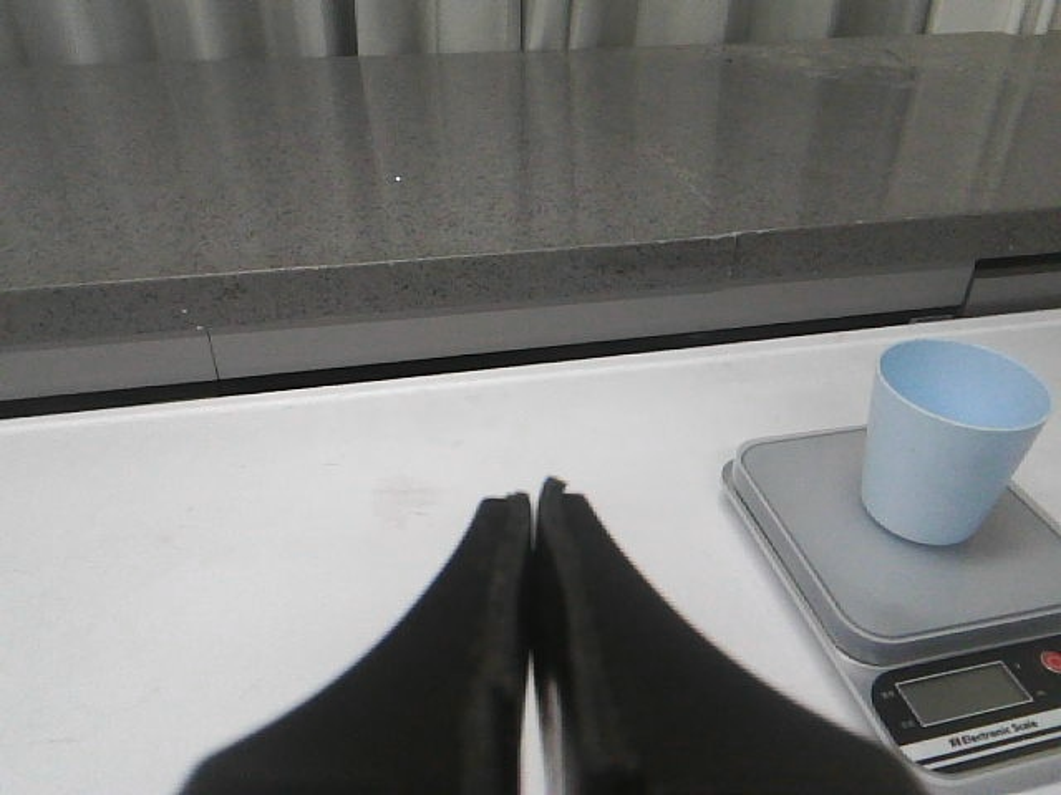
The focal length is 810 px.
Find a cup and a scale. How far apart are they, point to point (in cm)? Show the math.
Cup: pixel (930, 418), depth ≈ 36.0 cm
Scale: pixel (940, 636), depth ≈ 36.5 cm
Offset in the image plane ≈ 9.8 cm
Depth offset = 36.5 − 36.0 = 0.5 cm
Straight-line distance = √(offset in the image plane² + depth offset²) = √(9.8² + 0.5²) = 9.8 cm
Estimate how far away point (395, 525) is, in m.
0.47
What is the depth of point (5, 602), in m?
0.42
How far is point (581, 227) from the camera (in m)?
0.59
